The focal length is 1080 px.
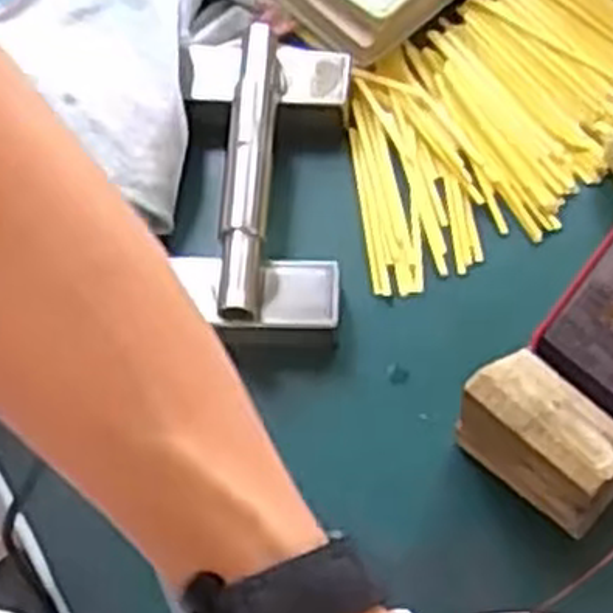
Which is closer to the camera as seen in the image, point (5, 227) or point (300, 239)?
point (5, 227)

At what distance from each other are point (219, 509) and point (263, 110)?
1.164ft

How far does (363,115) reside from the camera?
643 millimetres

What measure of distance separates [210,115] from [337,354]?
15.7 cm

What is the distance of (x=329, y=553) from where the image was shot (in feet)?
0.961

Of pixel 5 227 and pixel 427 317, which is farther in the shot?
pixel 427 317

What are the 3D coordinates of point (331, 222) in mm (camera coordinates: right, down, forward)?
(15, -47, 621)

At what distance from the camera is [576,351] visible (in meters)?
0.530

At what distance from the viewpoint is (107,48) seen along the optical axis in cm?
60.8

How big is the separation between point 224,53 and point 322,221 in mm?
112

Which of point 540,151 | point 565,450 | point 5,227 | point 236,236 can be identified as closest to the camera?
point 5,227

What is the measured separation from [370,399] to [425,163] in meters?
0.148

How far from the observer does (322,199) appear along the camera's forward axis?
2.084 ft

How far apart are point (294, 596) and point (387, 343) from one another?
0.307 m

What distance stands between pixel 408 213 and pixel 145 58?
0.163 meters

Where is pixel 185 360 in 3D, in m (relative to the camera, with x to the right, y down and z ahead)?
(-0.032, 0.015, 0.294)

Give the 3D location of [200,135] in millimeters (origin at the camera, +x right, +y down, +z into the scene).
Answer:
(-58, -96, 639)

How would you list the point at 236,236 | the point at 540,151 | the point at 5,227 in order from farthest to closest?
the point at 540,151 → the point at 236,236 → the point at 5,227

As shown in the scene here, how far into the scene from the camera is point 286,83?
24.52 inches

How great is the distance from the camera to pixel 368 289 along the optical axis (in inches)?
23.22

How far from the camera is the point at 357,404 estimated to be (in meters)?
0.567

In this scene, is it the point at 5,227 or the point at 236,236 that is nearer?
the point at 5,227

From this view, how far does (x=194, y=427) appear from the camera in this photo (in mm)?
288
